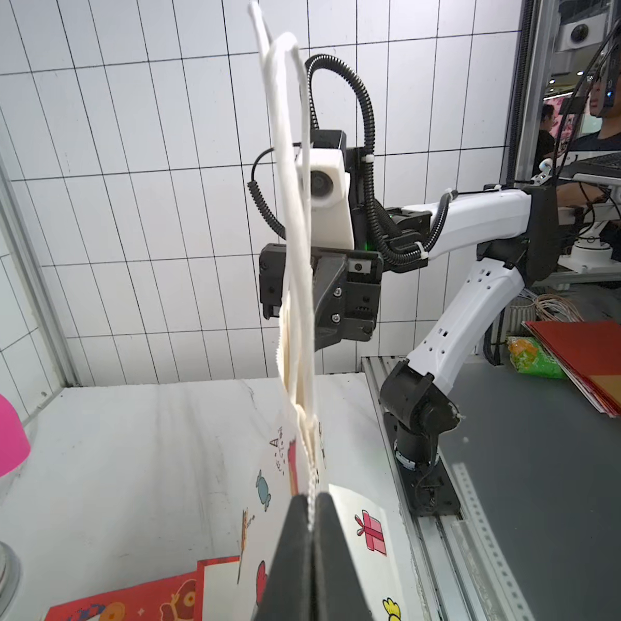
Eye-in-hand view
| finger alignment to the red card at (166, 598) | 13.0cm left and 29.7cm down |
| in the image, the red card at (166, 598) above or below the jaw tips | below |
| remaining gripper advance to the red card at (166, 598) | 12.2cm |
